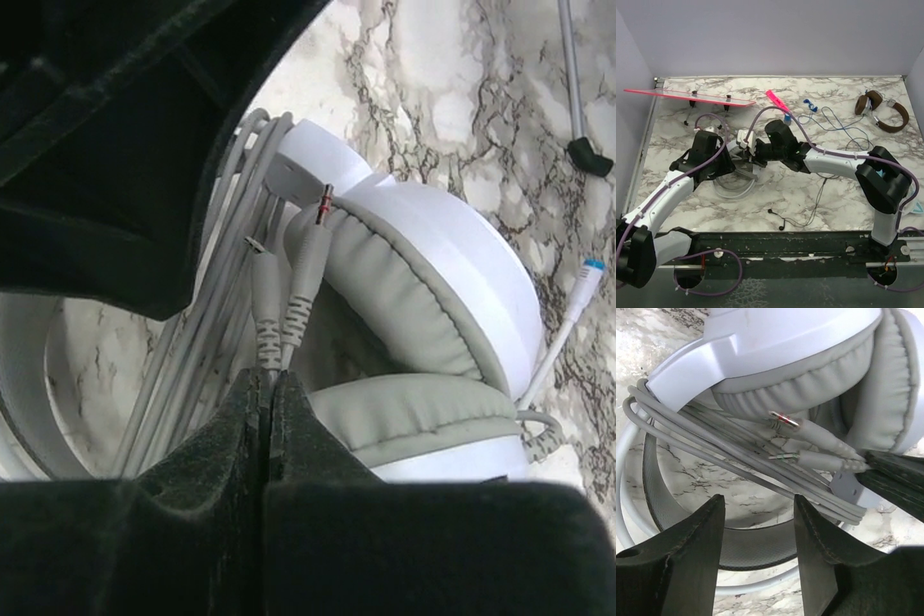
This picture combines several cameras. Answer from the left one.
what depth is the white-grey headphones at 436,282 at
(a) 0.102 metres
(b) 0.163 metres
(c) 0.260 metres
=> (b) 0.163 metres
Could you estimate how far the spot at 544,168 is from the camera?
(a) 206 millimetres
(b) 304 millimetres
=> (b) 304 millimetres
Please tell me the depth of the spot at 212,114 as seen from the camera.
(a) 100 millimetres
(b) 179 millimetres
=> (a) 100 millimetres
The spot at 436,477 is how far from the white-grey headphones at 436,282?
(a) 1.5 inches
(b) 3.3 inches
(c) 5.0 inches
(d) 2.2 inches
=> (d) 2.2 inches
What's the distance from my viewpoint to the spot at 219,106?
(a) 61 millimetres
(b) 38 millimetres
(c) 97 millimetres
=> (c) 97 millimetres
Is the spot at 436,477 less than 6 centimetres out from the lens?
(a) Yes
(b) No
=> (b) No
